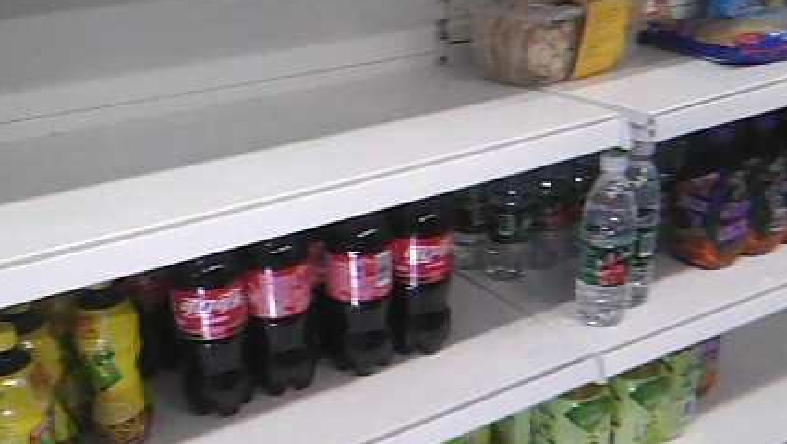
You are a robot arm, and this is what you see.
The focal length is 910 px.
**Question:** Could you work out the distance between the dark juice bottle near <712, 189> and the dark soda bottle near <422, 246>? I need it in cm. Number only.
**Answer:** 47.6

